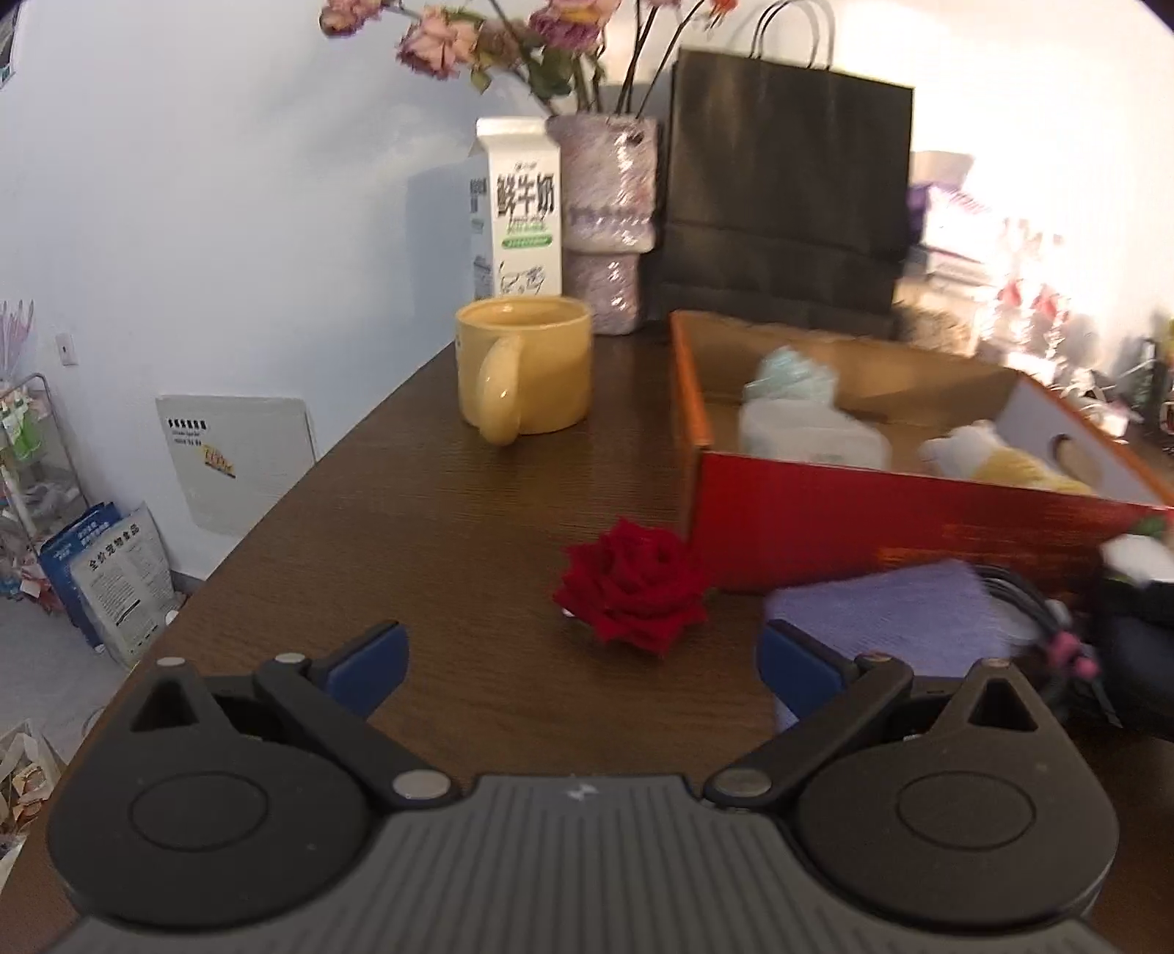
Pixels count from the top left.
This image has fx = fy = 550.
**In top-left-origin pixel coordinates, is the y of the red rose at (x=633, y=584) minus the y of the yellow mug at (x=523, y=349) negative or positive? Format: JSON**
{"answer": "positive"}

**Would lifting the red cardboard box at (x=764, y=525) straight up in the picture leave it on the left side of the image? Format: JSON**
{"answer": "no"}

